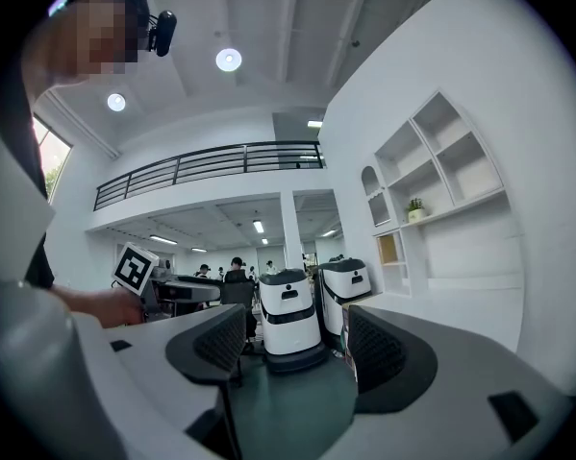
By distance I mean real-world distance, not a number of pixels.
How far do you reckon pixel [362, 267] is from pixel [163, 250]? 7.28 m
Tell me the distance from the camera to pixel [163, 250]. 5.24 m
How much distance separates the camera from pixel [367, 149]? 1.44 m
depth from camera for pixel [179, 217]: 3.24 m
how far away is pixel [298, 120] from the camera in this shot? 3.64 m
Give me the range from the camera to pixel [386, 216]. 0.98 m
